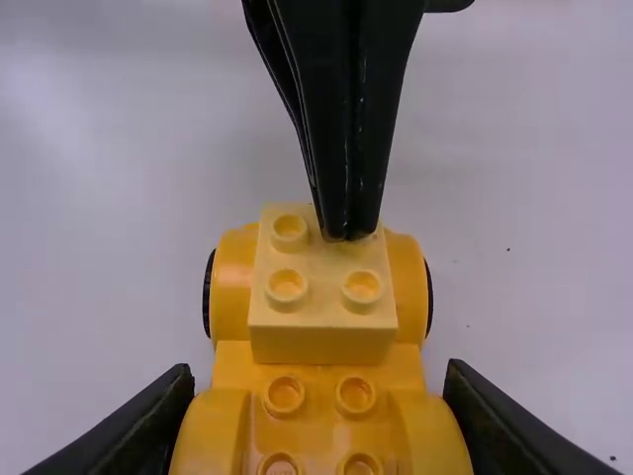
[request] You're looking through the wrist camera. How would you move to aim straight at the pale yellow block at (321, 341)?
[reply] 0 millimeters right / 14 millimeters up
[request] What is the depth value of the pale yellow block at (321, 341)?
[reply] approximately 88 millimeters
